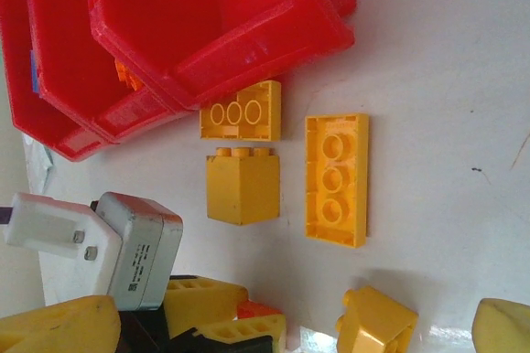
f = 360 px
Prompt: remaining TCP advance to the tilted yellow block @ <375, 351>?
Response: 3.2 centimeters

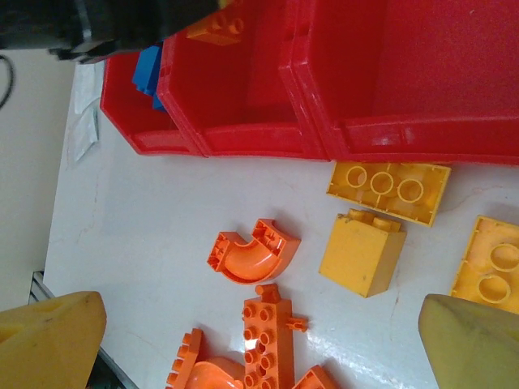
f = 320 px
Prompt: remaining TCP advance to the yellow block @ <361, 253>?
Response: 7.3 centimeters

